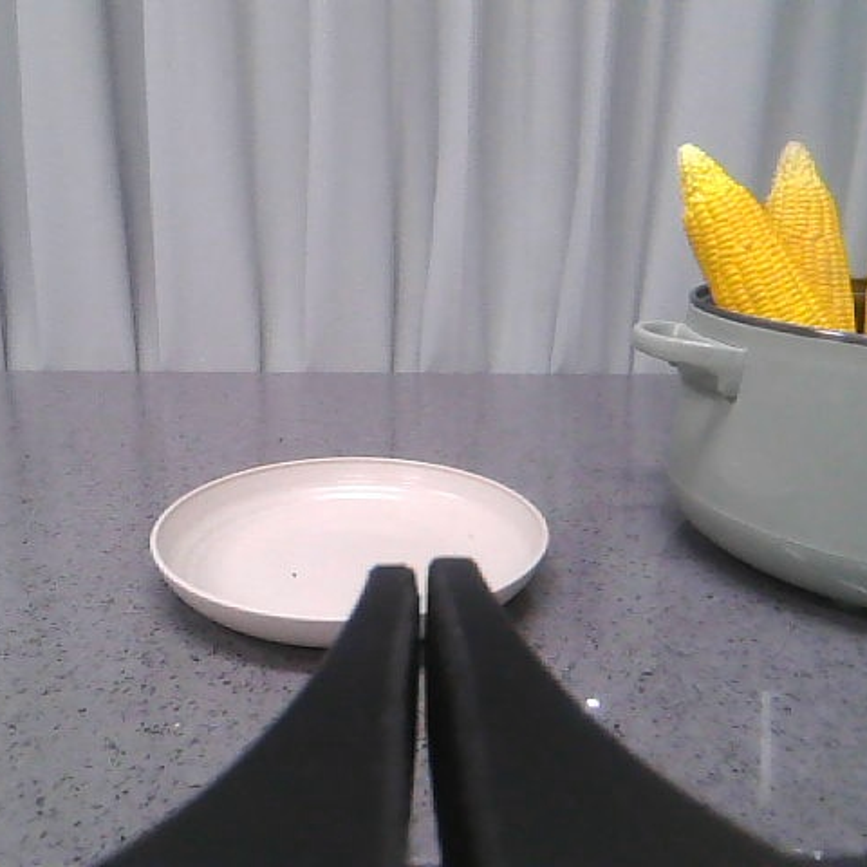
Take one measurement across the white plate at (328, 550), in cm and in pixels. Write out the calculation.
Actual size ≈ 19.2 cm
Endpoints: (164, 578), (543, 515)
Size in the image = √((543 - 164)² + (578 - 515)²) = 384 px
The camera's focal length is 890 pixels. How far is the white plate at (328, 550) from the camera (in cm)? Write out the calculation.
Distance from the camera = focal length · actual size / size in the image = 890 · 19.2 / 384 = 44.5 cm
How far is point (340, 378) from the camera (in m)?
0.857
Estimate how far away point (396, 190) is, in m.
0.853
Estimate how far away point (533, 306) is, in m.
0.885
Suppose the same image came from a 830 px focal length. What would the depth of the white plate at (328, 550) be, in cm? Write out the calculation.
Distance from the camera = focal length · actual size / size in the image = 830 · 19.2 / 384 = 41.5 cm
